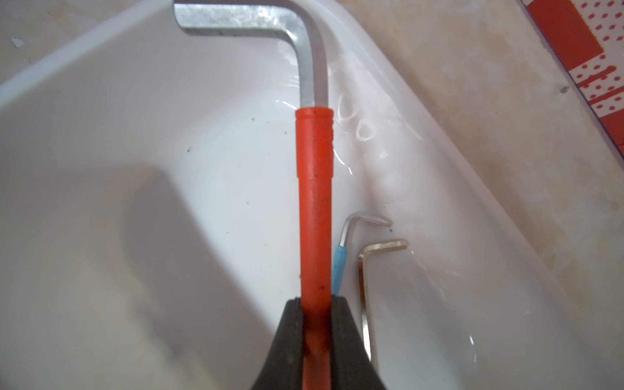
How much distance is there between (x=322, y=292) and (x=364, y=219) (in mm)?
72

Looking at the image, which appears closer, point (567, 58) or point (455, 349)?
point (455, 349)

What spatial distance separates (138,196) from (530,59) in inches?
11.75

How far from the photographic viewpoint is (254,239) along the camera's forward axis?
134 mm

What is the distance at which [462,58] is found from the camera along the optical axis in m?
0.168

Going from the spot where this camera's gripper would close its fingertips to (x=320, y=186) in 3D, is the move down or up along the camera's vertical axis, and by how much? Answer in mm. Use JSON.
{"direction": "up", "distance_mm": 53}

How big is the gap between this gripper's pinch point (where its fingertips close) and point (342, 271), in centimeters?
4.6

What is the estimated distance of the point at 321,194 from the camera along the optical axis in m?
0.075

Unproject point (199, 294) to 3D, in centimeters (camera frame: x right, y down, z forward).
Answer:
(-6.6, 5.5, 12.7)

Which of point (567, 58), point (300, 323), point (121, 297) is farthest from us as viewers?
point (567, 58)

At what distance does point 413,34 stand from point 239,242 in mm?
187

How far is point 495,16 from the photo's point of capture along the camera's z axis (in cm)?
17.6

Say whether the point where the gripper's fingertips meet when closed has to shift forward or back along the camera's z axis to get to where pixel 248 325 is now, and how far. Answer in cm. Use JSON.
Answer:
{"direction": "forward", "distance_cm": 3.5}

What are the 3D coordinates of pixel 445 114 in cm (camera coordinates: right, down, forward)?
(9.7, -5.4, 16.0)

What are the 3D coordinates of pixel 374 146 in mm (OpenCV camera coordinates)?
(42, -29, 147)

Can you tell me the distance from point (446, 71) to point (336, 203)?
0.127 meters

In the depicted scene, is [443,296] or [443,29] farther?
[443,29]

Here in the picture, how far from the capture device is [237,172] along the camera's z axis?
135 mm

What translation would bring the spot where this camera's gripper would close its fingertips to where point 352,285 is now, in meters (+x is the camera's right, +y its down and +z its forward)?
(0.025, 0.004, 0.044)

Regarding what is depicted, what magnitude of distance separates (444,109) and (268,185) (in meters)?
0.137

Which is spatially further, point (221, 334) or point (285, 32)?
point (221, 334)

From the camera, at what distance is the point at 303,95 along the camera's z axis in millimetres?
79

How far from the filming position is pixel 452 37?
16.9 cm

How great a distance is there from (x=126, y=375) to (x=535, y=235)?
27.3 centimetres

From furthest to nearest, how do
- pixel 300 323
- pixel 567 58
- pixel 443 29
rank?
pixel 567 58 > pixel 443 29 > pixel 300 323

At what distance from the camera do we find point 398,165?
0.148 m

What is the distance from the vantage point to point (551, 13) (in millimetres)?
188
